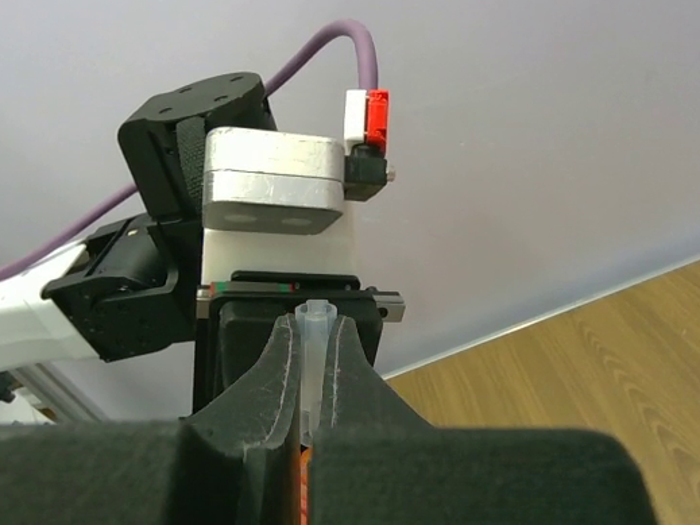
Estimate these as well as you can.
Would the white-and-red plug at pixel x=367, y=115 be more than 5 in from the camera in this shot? yes
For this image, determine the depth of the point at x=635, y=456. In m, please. ~0.50 m
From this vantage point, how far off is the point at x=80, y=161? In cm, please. ~59 cm
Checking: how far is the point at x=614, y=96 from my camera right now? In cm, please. ~59 cm
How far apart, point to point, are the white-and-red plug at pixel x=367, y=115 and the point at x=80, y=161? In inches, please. ~21 in
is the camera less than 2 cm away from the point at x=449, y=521 no
